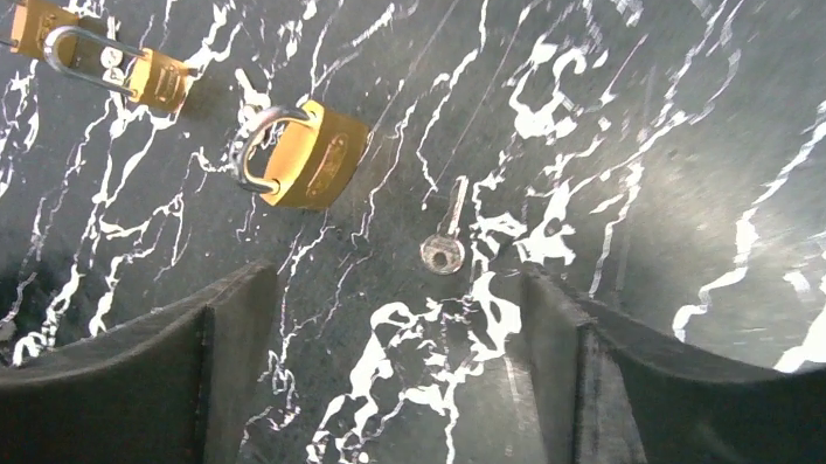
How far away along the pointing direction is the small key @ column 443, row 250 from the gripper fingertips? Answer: 0.049 meters
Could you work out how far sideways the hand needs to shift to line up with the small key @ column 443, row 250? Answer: right 0.018 meters
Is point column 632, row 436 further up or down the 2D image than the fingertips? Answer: down
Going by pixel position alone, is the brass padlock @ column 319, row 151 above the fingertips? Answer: yes
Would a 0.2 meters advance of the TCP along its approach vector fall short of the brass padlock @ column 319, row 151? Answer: no
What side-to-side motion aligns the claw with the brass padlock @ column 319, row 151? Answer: left 0.034 meters
